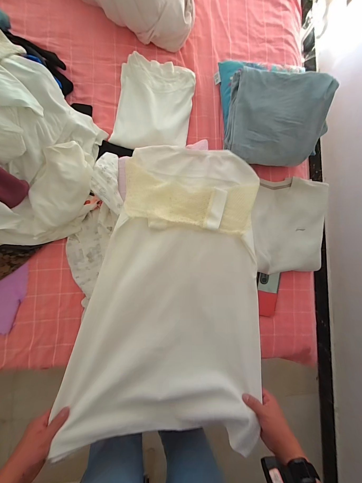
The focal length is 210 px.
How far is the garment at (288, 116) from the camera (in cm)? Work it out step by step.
Endpoints: (230, 87), (338, 87)
Real size ≈ 32.5 cm
Size in pixels = 338 - 230 = 108 px
Distance from the camera = focal length · real size / size in pixels = 210 · 32.5 / 108 = 63.2 cm
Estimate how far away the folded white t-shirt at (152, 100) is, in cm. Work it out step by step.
Endpoints: (137, 52), (120, 146)
Real size ≈ 31.2 cm
Size in pixels = √((137 - 120)² + (146 - 52)²) = 96 px
Distance from the camera = focal length · real size / size in pixels = 210 · 31.2 / 96 = 68.2 cm
